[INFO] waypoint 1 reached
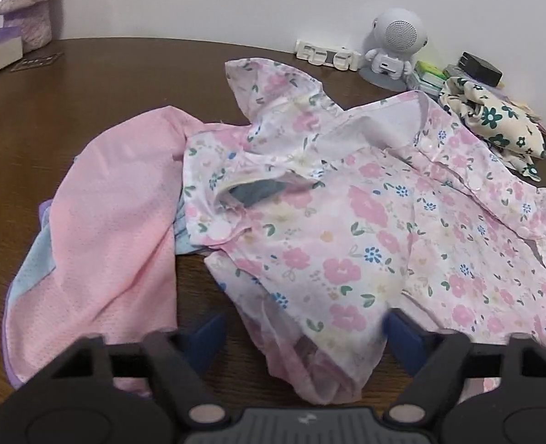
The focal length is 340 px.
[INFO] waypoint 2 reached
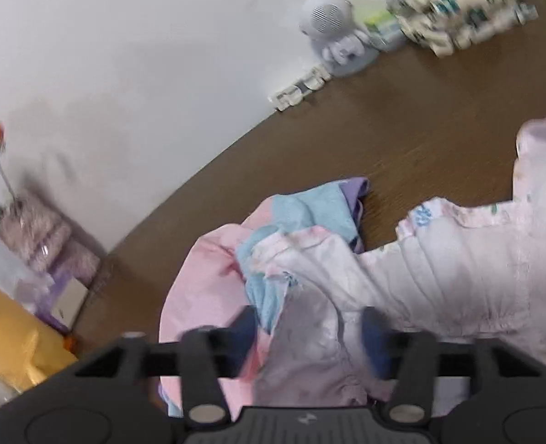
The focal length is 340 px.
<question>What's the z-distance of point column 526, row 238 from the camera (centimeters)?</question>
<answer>12.2 cm from the camera.</answer>
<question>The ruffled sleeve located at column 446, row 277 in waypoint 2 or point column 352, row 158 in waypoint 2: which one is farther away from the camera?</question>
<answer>Point column 352, row 158 in waypoint 2 is further.</answer>
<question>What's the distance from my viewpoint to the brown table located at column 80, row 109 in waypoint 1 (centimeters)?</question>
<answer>The brown table located at column 80, row 109 in waypoint 1 sits about 32.4 cm away.</answer>
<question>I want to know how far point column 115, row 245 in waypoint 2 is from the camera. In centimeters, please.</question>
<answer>70.2 cm from the camera.</answer>
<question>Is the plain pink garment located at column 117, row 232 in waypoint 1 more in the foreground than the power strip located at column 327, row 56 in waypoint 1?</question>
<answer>yes</answer>
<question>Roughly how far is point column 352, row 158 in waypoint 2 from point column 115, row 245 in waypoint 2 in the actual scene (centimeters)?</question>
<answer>My estimate is 59.4 cm.</answer>
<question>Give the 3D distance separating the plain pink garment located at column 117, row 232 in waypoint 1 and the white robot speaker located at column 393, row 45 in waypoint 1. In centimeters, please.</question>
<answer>About 46.4 cm, straight-line.</answer>
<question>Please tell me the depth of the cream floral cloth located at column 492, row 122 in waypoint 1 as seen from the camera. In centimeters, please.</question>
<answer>Roughly 34.8 cm from the viewpoint.</answer>
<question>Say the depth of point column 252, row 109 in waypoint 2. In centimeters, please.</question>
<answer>The camera is 57.3 cm from point column 252, row 109 in waypoint 2.</answer>
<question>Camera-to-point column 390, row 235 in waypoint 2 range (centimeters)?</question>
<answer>Estimated at 20.6 cm.</answer>
